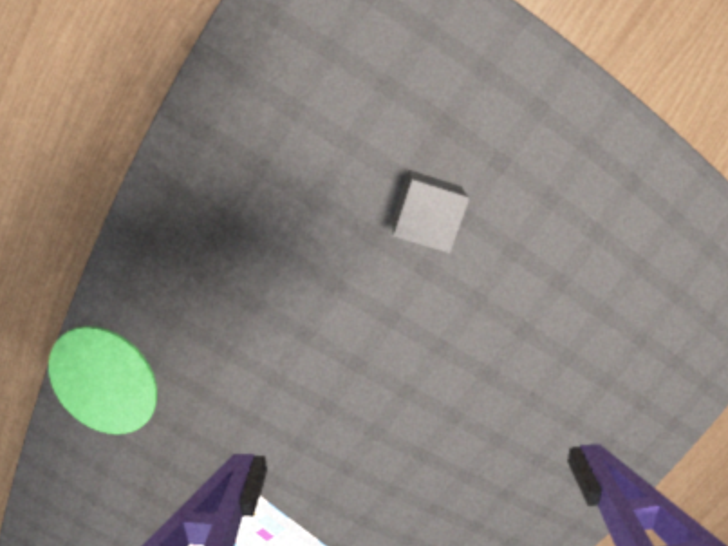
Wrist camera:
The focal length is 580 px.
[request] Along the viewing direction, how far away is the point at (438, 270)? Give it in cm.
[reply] 38.5 cm.
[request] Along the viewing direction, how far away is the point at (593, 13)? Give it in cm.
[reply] 88.8 cm.
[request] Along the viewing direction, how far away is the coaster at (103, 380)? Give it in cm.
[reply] 41.5 cm.
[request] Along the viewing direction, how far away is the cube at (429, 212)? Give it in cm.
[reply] 33.6 cm.
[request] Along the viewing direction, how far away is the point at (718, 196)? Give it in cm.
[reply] 36.3 cm.
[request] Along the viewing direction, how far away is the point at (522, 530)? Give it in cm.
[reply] 46.6 cm.
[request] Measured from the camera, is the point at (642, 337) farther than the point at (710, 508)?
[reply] No.
